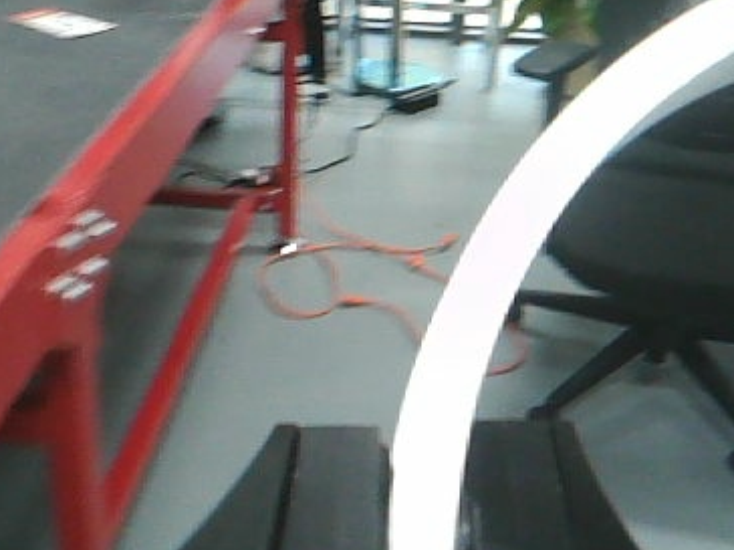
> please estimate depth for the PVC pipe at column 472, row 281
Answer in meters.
0.102 meters
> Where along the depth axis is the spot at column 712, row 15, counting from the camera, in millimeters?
106 millimeters
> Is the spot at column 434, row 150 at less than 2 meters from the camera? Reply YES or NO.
NO
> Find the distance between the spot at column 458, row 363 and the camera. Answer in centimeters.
10.0 centimeters
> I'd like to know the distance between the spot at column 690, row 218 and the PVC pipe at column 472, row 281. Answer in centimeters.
176.6 centimeters
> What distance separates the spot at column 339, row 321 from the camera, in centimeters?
220.0 centimeters
